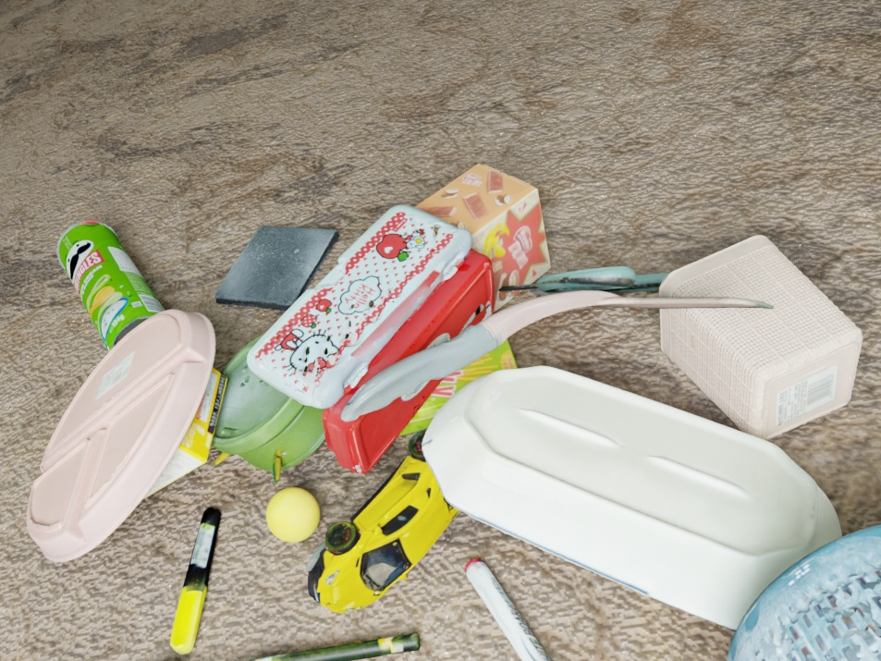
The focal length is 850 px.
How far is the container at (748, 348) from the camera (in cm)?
60.3
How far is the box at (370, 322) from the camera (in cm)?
66.2
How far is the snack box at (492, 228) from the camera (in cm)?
76.7
